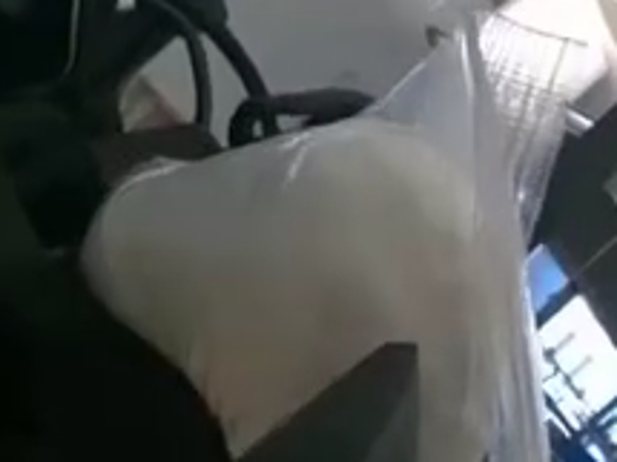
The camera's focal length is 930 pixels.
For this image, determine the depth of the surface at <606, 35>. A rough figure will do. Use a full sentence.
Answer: Relative to the camera, the surface at <606, 35> sits at a depth of 4.20m.
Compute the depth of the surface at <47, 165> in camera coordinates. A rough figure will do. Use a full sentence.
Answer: Relative to the camera, the surface at <47, 165> sits at a depth of 0.21m.
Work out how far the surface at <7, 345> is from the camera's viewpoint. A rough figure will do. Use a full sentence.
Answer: The estimated depth of the surface at <7, 345> from the camera is 0.16m.
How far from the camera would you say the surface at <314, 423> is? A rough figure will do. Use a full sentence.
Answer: The depth of the surface at <314, 423> is 0.08m.
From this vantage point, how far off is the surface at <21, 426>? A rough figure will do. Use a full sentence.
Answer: The range from the camera to the surface at <21, 426> is 0.17m.
